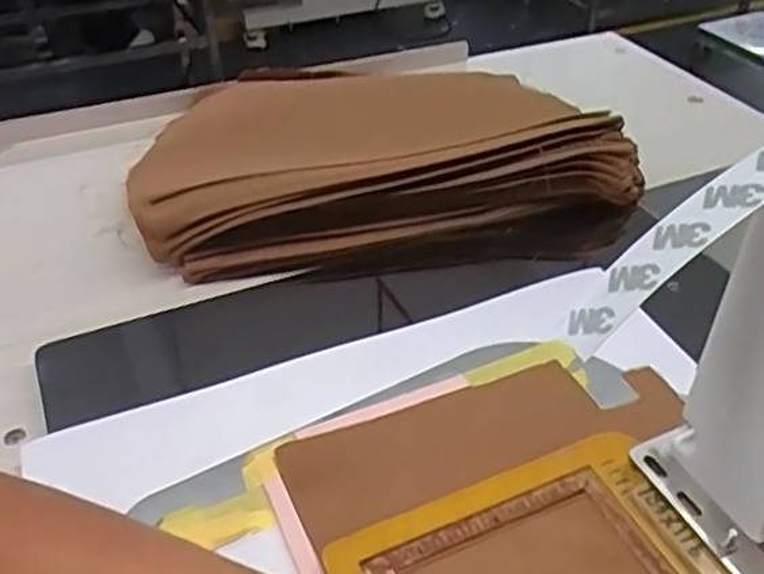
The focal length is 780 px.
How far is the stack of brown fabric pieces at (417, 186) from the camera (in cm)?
66.9
